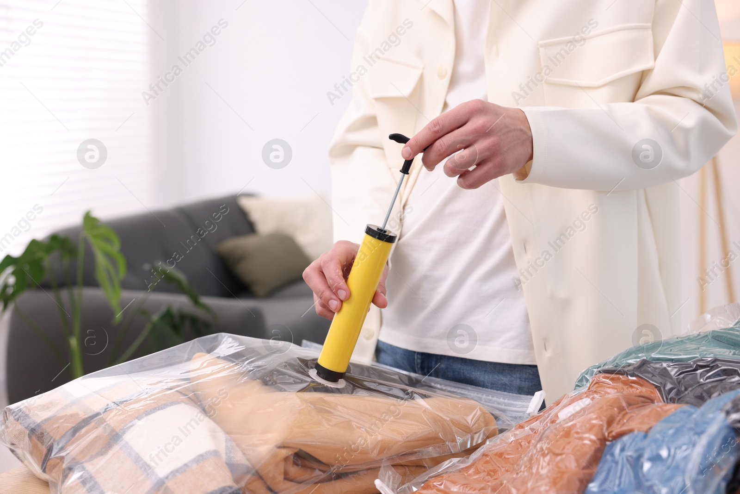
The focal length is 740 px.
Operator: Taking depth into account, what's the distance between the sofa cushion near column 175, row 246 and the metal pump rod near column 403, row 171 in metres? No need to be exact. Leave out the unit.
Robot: 1.5
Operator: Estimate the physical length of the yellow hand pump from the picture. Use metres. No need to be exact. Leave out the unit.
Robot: 0.3
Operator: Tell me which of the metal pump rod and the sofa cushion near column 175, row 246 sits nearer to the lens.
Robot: metal pump rod
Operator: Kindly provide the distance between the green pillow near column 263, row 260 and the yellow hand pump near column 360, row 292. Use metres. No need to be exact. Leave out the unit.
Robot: 1.5
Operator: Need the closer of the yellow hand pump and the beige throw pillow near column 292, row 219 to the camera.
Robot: yellow hand pump
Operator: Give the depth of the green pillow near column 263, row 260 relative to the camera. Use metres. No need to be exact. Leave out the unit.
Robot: 2.3
